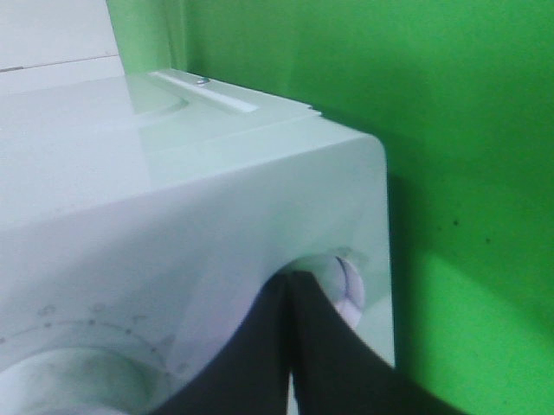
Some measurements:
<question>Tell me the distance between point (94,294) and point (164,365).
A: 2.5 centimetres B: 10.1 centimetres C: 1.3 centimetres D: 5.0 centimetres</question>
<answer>A: 2.5 centimetres</answer>
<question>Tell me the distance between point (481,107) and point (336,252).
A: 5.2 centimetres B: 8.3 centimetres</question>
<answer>A: 5.2 centimetres</answer>
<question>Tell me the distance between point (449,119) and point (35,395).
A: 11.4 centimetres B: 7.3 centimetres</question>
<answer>A: 11.4 centimetres</answer>
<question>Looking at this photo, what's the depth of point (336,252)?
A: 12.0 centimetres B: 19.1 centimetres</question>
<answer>A: 12.0 centimetres</answer>
